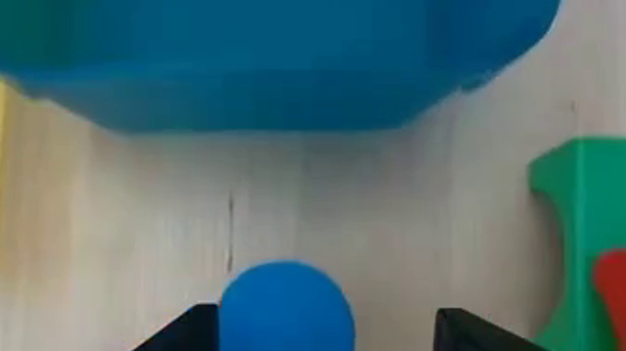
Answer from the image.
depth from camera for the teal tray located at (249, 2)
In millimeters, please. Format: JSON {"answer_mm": 194}
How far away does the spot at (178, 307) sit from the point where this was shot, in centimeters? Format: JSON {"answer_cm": 17.3}
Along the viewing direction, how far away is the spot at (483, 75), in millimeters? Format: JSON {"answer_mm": 133}
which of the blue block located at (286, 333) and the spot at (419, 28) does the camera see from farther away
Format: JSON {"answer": "spot at (419, 28)"}
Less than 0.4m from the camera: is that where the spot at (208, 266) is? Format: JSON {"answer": true}
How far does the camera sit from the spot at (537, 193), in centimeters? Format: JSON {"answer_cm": 18.9}
